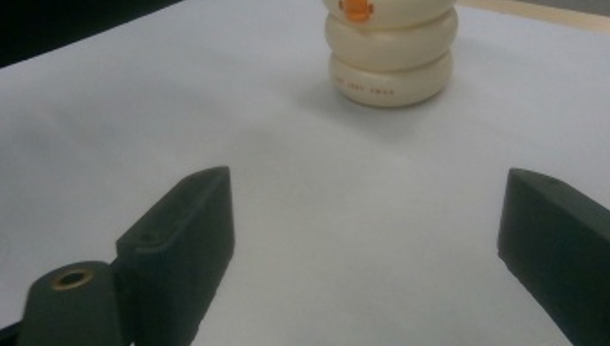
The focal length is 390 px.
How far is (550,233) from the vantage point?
76 millimetres

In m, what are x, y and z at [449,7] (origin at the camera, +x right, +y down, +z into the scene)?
(0.100, -0.114, 0.257)

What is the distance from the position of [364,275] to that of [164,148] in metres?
0.19

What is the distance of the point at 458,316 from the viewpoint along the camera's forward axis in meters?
0.18

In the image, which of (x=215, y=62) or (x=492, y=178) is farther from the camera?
(x=215, y=62)

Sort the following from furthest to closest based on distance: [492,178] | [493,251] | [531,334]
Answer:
[492,178] → [493,251] → [531,334]

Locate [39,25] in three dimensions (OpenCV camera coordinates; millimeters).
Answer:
(-401, -224, 604)

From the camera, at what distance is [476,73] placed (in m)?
0.33

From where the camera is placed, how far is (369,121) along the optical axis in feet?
0.97

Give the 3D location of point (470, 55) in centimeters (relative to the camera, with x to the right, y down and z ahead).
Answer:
(15.5, -11.0, 34.8)

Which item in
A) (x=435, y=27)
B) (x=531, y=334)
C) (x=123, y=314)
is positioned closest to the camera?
(x=123, y=314)

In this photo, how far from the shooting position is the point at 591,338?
0.220ft

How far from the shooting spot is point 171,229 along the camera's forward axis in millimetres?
72

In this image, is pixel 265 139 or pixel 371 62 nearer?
pixel 371 62

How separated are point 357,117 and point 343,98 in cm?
3.1

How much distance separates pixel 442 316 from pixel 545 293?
0.11 metres

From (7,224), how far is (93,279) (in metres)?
0.26

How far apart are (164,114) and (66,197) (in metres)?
0.10

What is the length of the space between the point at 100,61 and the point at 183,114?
17.3 cm

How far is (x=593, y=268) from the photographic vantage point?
0.215 ft

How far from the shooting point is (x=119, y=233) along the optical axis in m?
0.25

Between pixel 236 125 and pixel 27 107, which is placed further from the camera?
pixel 27 107

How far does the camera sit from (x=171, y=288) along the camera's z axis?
6.9 cm
